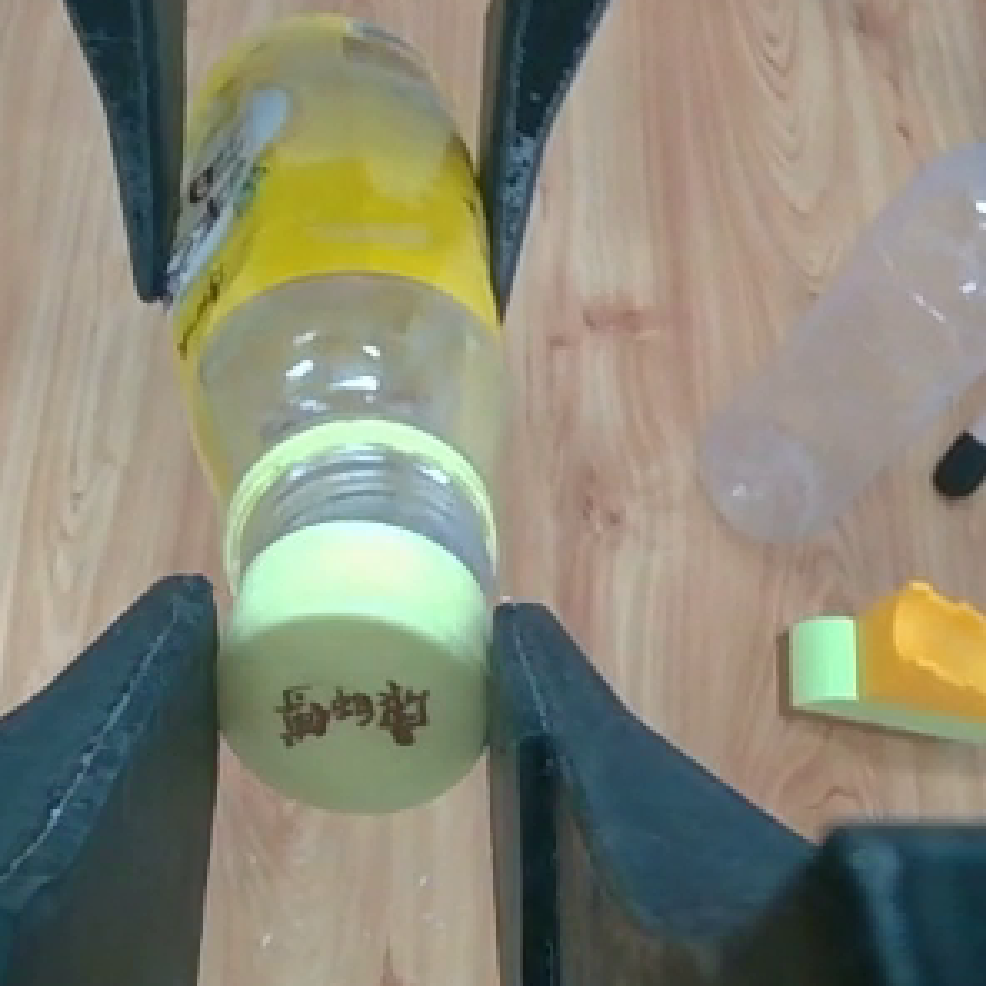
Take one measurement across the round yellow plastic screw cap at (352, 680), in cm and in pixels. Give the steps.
Real size ≈ 2.8 cm
Endpoints: (345, 806), (362, 527)
Size in pixels = √((362 − 345)² + (806 − 527)²) = 280 px
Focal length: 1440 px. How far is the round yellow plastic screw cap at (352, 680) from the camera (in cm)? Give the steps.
Depth = focal length × real size ÷ size in pixels = 1440 × 2.8 ÷ 280 = 14.4 cm
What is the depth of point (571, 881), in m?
0.09
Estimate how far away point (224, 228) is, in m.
0.22
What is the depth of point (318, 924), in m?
0.45
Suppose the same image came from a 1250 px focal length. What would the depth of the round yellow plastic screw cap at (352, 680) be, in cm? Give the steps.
Depth = focal length × real size ÷ size in pixels = 1250 × 2.8 ÷ 280 = 12.5 cm
